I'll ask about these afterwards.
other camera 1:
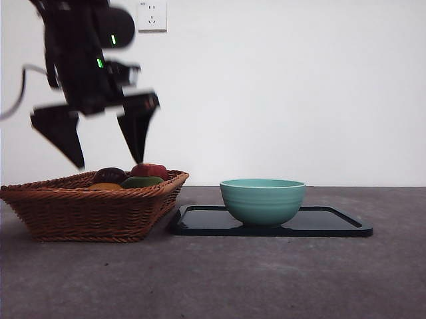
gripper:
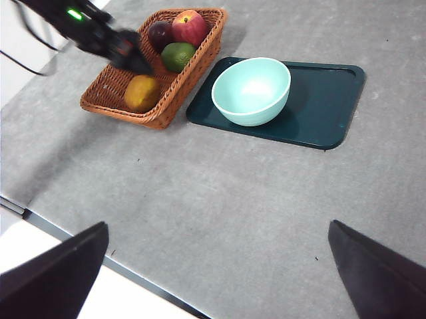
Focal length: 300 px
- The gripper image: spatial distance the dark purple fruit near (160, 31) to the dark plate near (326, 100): 35.0 cm.
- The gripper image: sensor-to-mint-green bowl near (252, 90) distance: 50.3 cm.
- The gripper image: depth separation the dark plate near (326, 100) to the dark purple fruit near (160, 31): 13.3 cm.
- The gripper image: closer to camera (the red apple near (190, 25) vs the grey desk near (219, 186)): The grey desk.
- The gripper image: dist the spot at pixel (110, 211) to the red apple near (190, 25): 36.3 cm.
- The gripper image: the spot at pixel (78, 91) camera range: 69.2 cm.
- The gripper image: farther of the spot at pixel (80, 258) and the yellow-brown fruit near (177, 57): The yellow-brown fruit near (177, 57).
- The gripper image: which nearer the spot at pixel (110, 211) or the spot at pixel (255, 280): The spot at pixel (255, 280).
